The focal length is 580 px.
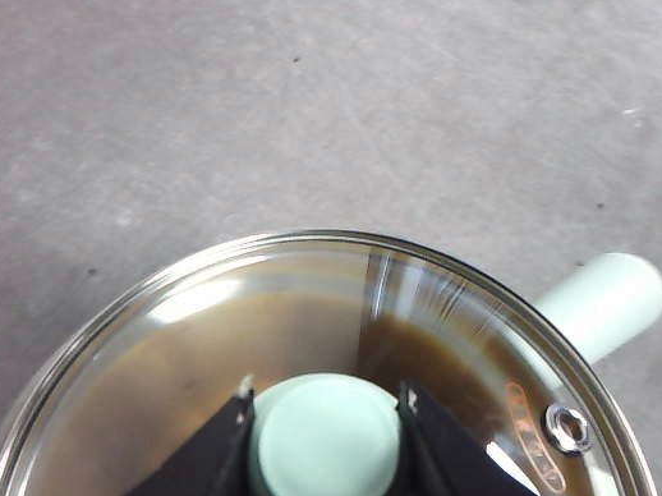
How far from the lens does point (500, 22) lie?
19.21 inches

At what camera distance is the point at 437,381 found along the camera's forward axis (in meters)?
0.158

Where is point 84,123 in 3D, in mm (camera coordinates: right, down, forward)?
(-165, -83, 392)

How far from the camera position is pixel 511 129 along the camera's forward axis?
0.422 metres

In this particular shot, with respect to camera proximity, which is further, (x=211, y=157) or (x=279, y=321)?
(x=211, y=157)

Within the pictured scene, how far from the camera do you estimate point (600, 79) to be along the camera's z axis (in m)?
0.459

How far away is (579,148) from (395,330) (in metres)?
0.310

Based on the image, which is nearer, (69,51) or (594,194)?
(594,194)

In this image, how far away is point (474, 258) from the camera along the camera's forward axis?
0.359 m

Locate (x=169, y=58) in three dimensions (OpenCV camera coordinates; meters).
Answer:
(-0.119, -0.140, 0.432)

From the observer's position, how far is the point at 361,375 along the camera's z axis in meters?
0.164

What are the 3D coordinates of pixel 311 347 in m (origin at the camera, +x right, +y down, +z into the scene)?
(-0.006, 0.028, 0.165)

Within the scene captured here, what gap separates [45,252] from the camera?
0.336 meters

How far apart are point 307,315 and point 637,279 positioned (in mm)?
130

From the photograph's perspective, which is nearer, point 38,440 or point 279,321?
point 38,440

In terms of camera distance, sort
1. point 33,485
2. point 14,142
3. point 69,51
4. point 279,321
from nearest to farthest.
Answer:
point 33,485, point 279,321, point 14,142, point 69,51

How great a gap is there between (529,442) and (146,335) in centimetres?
10.3

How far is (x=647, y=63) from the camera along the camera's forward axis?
0.474 meters

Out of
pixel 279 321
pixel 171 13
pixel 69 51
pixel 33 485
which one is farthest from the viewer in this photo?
pixel 171 13

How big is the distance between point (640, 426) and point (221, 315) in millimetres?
256

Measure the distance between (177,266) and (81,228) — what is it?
0.213 meters

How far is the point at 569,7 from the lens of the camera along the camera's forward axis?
507 millimetres

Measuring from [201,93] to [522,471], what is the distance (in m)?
0.349
